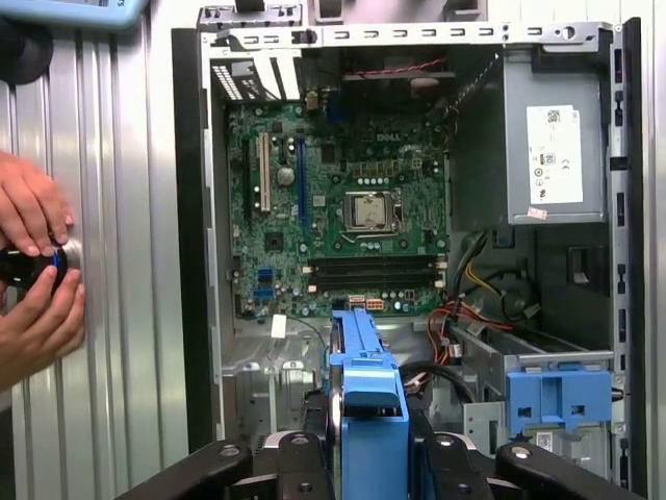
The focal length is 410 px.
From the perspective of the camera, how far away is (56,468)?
48.1 centimetres

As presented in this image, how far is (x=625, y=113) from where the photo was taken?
0.317 m

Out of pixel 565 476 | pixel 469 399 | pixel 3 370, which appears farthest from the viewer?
pixel 3 370

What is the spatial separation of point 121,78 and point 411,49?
1.148 ft

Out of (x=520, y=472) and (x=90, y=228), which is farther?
(x=90, y=228)

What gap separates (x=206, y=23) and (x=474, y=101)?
25.2 centimetres

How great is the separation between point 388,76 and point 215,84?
0.154 metres

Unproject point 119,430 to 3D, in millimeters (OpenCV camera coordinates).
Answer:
(-253, 208, 482)

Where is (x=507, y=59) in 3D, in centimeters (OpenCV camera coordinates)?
(13.9, -15.6, 32.5)

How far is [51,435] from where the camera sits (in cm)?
48.0

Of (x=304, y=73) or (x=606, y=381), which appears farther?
(x=304, y=73)

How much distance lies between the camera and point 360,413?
0.442 ft

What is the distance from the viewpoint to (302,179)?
459mm

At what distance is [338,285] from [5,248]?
0.356 metres

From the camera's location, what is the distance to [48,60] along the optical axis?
18.49 inches

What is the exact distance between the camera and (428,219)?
467mm

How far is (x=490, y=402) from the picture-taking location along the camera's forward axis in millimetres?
328
